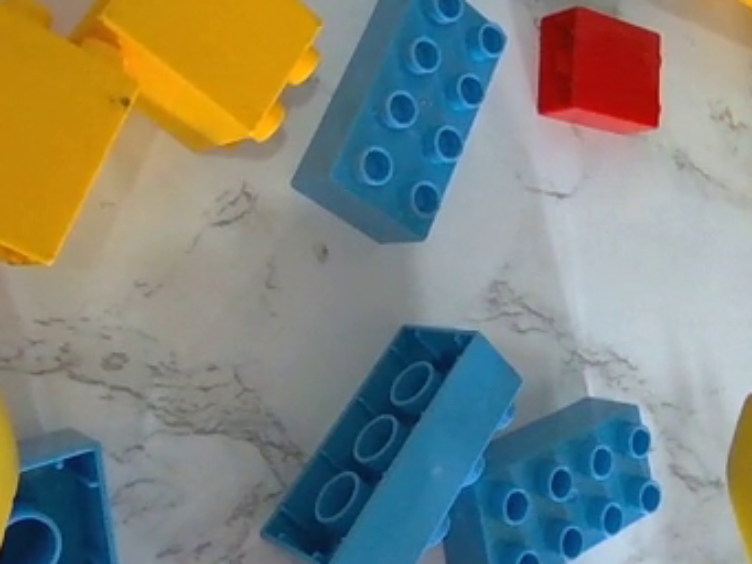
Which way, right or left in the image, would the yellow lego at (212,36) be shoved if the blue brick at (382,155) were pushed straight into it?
left

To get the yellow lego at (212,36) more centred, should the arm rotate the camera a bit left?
yes

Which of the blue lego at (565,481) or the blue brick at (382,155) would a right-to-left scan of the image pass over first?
the blue lego

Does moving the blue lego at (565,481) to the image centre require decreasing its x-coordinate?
yes

